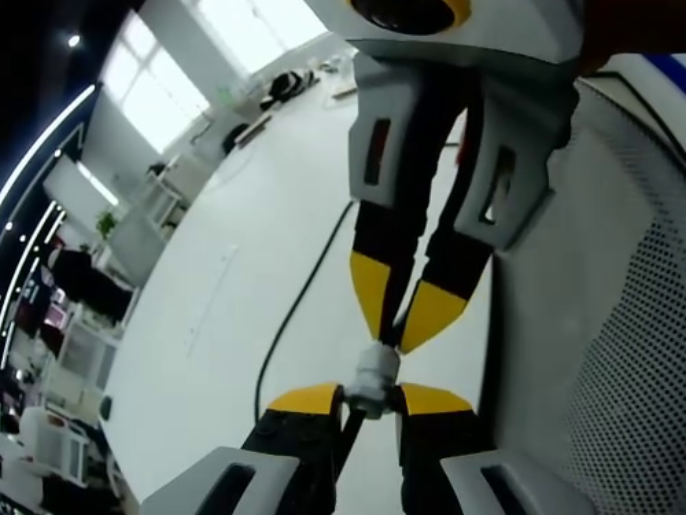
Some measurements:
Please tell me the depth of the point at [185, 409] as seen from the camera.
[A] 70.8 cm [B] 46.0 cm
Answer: [B]
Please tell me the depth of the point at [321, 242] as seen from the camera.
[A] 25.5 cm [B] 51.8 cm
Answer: [B]
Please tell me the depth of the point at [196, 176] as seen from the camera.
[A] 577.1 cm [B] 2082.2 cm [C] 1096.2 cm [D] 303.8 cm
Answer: [D]
